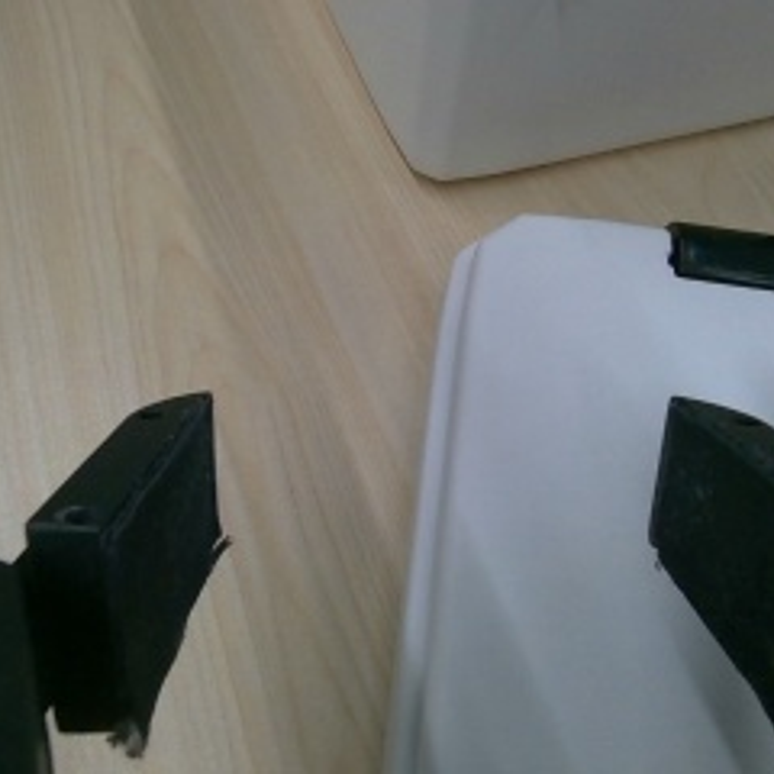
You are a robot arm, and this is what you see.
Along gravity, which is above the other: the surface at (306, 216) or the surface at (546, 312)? The surface at (546, 312)
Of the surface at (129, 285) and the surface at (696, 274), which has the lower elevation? The surface at (129, 285)
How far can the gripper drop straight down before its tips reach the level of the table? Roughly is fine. Around 7 centimeters
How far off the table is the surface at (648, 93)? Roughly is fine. Around 3 centimeters
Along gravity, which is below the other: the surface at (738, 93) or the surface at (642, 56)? The surface at (738, 93)
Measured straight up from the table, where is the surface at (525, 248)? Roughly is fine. Around 3 centimeters
